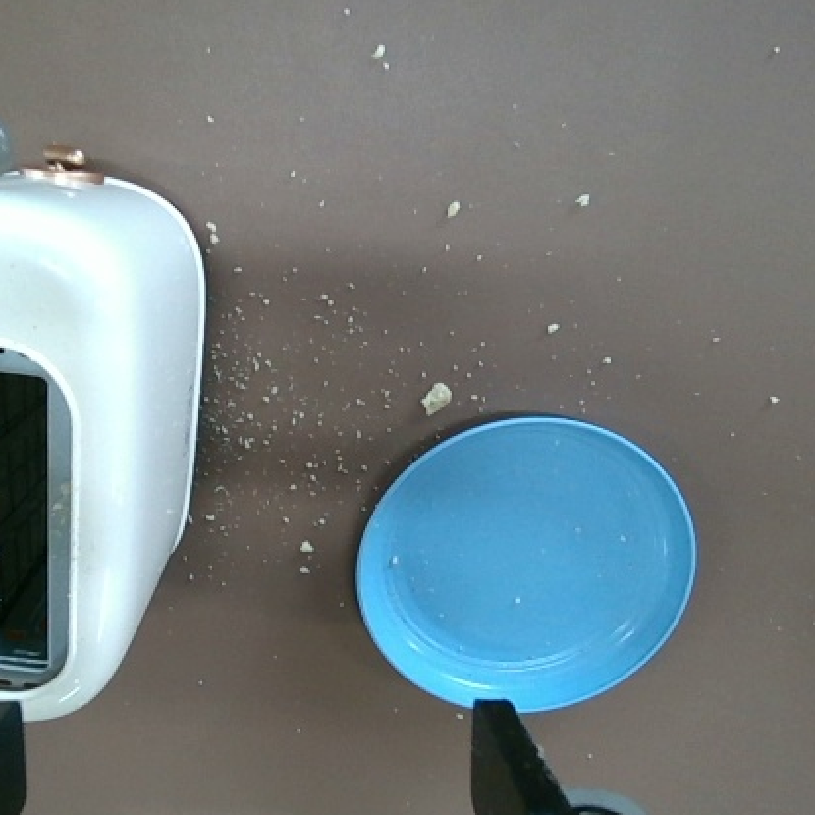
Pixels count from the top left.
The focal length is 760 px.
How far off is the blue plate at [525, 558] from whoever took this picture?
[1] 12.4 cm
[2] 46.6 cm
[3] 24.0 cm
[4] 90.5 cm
[2] 46.6 cm

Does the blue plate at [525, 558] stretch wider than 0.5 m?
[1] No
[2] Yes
[1] No

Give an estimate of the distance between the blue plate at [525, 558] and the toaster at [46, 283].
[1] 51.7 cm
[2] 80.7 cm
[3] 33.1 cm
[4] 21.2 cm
[3] 33.1 cm

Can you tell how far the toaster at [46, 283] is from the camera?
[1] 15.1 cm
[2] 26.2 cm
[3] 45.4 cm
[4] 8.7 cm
[2] 26.2 cm

